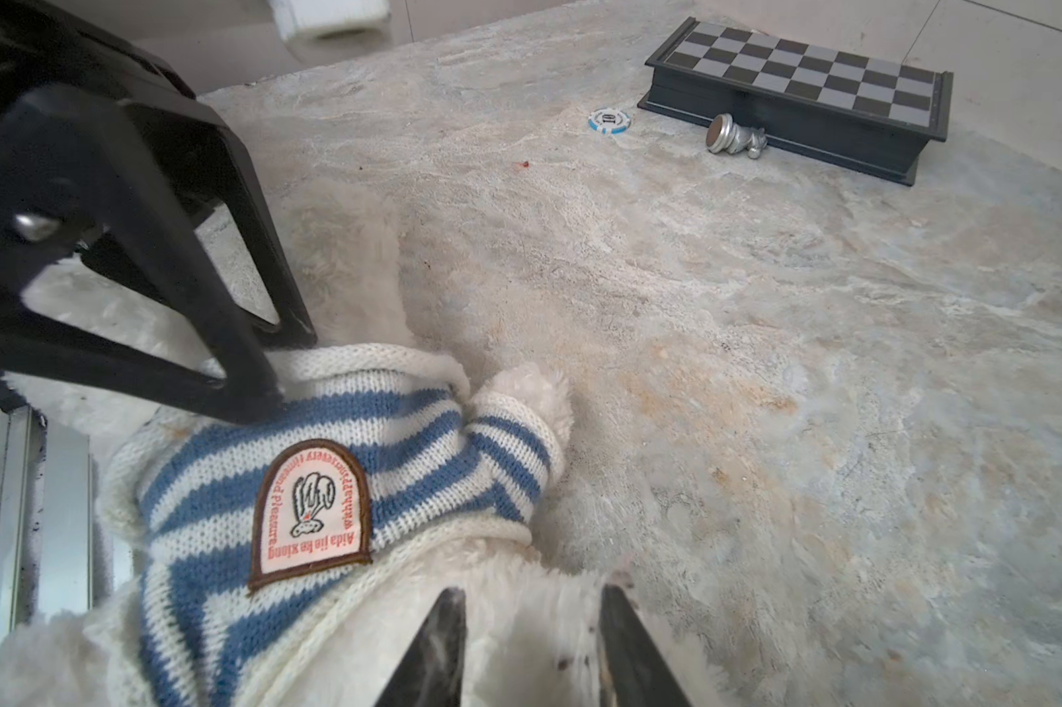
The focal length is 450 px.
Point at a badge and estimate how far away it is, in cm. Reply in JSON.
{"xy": [313, 519], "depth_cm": 13.2}
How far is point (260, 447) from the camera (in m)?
0.142
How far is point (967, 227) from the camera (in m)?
0.346
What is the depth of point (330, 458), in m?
0.140
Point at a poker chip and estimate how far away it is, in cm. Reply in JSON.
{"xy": [608, 120], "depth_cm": 43.3}
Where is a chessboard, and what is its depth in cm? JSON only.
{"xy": [851, 109], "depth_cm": 37.3}
